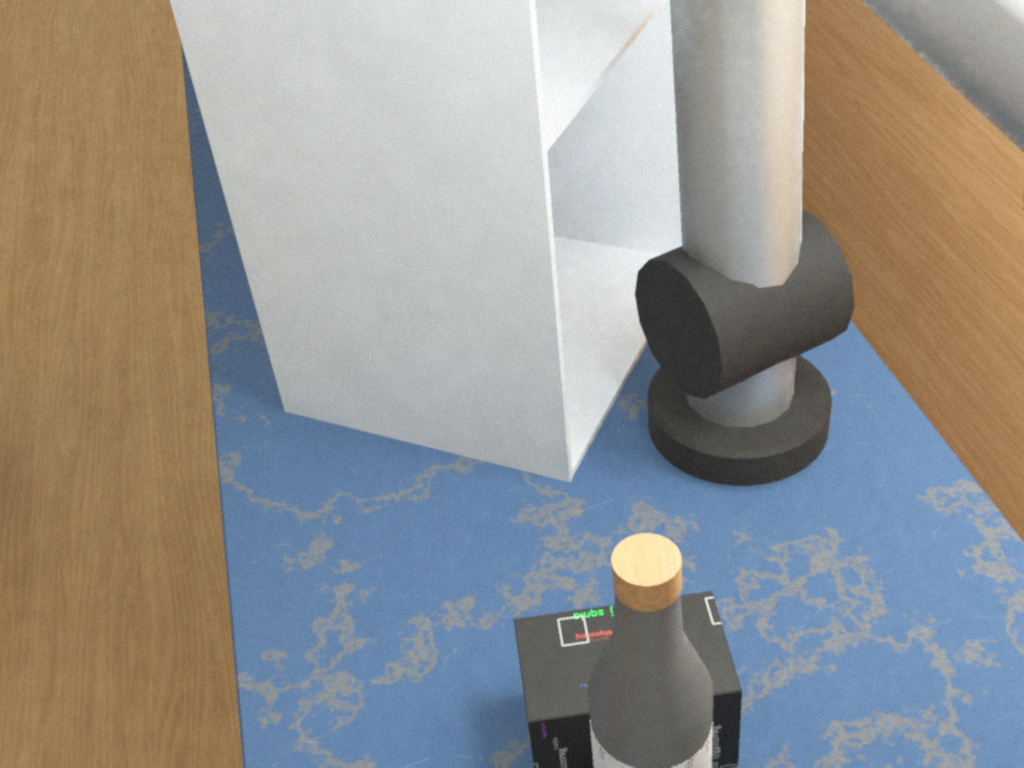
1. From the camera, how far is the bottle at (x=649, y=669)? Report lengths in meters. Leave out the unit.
0.555
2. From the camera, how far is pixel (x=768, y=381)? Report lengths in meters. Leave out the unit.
0.852
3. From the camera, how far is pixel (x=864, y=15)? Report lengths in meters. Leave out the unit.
1.309
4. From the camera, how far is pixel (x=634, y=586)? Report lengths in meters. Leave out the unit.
0.523
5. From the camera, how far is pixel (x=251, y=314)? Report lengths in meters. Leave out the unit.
1.094
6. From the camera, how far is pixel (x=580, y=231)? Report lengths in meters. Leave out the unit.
1.119
